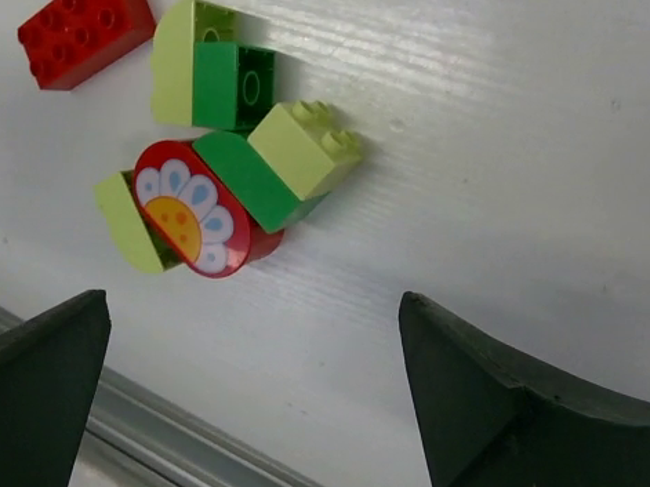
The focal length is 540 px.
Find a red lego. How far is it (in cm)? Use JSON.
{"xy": [100, 18], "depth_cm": 22.9}
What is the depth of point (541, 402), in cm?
7.5
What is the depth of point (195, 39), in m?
0.20
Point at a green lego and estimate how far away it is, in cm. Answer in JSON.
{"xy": [231, 73], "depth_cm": 19.7}
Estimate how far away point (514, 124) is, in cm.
18.8
